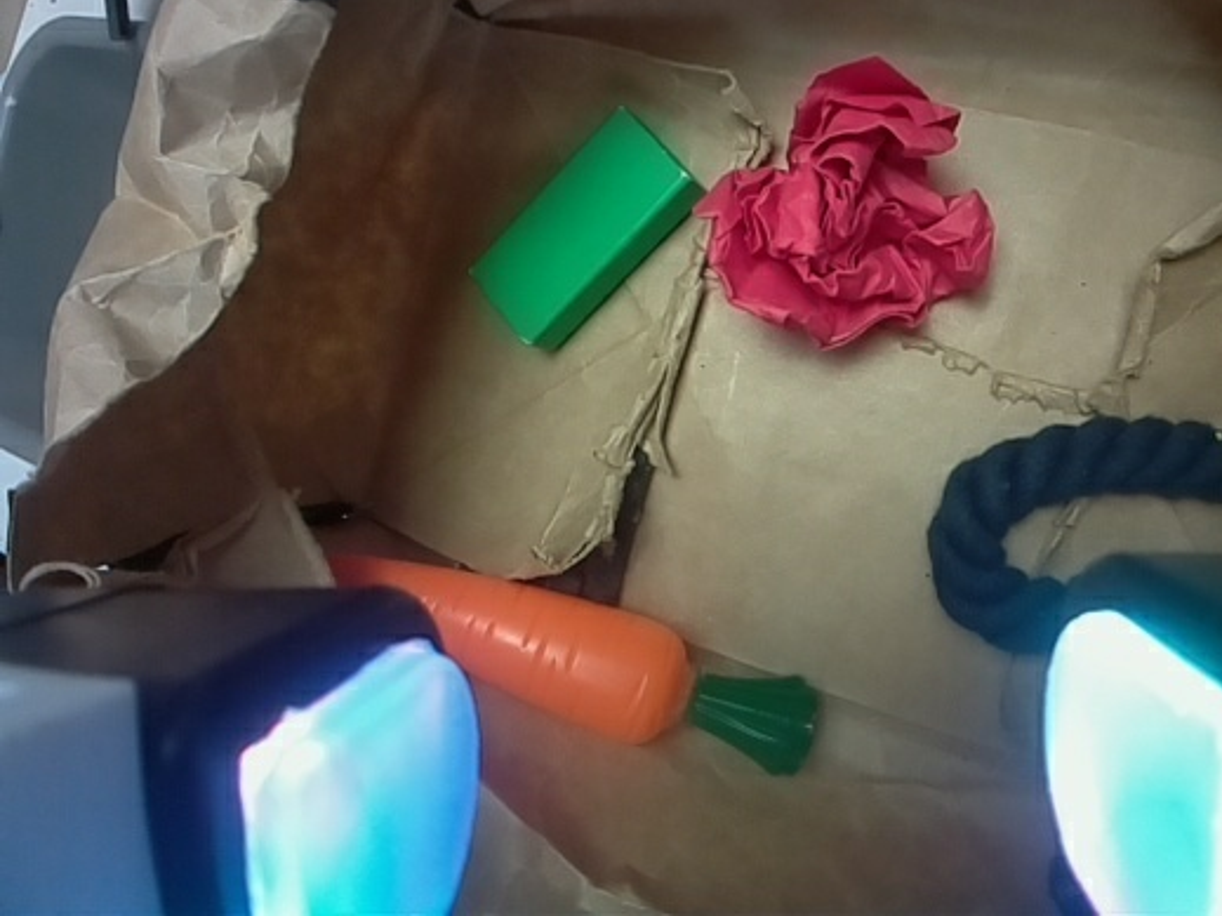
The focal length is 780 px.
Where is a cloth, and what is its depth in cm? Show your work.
Position in the image: (834, 246)
Endpoints: (769, 318), (960, 113)
Apparent size = √((960 - 769)² + (318 - 113)²) = 280 px
Real size ≈ 5.8 cm
Depth = focal length × real size / apparent size = 780 × 5.8 / 280 = 16.2 cm
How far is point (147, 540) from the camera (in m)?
0.138
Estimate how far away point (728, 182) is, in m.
0.180
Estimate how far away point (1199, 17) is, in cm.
17.4
